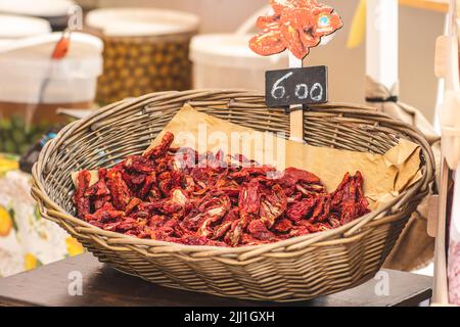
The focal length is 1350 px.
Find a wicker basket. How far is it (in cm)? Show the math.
Position in the image: (249, 262)
Edges: (35, 176), (406, 219)
Span in the image = sqrt((406 - 35)^2 + (219 - 176)^2) = 373 px
Physical span: about 48.8 cm
Distance from the camera = focal length * physical span / span in the image = 1350 * 48.8 / 373 = 176.6 cm
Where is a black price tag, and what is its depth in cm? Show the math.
Position in the image: (295, 86)
Edges: (265, 90), (326, 83)
Span in the image = sqrt((326 - 265)^2 + (90 - 83)^2) = 61 px
Physical span: about 9.0 cm
Distance from the camera = focal length * physical span / span in the image = 1350 * 9.0 / 61 = 199.2 cm
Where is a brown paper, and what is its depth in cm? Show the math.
Position in the image: (301, 154)
Edges: (166, 126), (417, 179)
Span in the image = sqrt((417 - 166)^2 + (179 - 126)^2) = 257 px
Physical span: about 38.0 cm
Distance from the camera = focal length * physical span / span in the image = 1350 * 38.0 / 257 = 199.6 cm
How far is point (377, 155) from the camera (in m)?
1.936
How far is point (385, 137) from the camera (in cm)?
196.6
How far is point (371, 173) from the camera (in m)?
1.935
